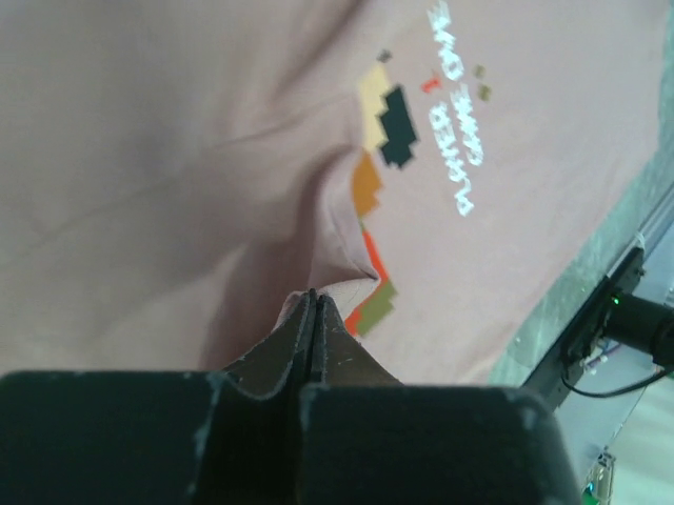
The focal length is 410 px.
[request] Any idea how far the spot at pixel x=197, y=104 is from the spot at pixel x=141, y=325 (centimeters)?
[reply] 8.9 cm
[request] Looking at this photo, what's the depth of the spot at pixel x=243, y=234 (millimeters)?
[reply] 180 mm
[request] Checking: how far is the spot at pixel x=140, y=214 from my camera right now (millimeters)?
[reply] 150 mm
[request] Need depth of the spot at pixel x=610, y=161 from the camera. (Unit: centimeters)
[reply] 40.6 cm
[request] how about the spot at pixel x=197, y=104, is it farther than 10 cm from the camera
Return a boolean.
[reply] true
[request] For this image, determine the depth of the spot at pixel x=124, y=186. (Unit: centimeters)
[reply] 14.3 cm
